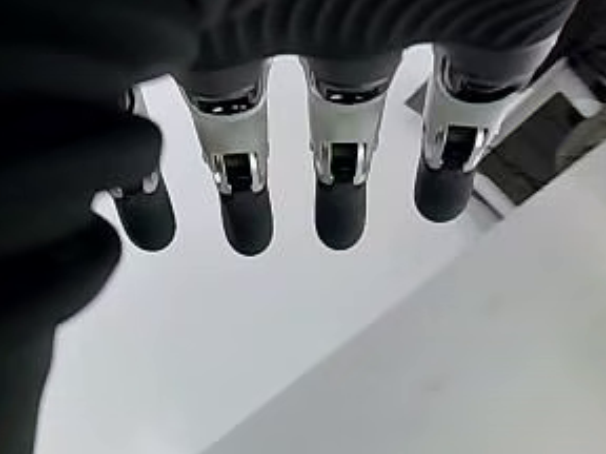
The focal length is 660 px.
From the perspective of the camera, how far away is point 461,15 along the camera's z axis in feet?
0.289

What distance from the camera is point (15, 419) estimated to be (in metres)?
0.063

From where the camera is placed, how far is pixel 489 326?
405mm

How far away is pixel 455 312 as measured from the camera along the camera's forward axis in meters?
0.471

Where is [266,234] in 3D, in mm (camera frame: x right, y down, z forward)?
(-10, 2, 187)

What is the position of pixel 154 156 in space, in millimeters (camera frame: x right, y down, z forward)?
(-16, -7, 71)

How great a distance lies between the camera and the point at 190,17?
63 mm

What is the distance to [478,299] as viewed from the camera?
458 mm

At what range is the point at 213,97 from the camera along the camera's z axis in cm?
13.9

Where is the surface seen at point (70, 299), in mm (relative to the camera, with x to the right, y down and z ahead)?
(-23, 7, 63)

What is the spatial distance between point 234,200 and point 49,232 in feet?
0.390

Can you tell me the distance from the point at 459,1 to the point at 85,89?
0.049 m

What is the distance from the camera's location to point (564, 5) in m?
0.090

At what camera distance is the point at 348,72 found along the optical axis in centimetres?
12.1
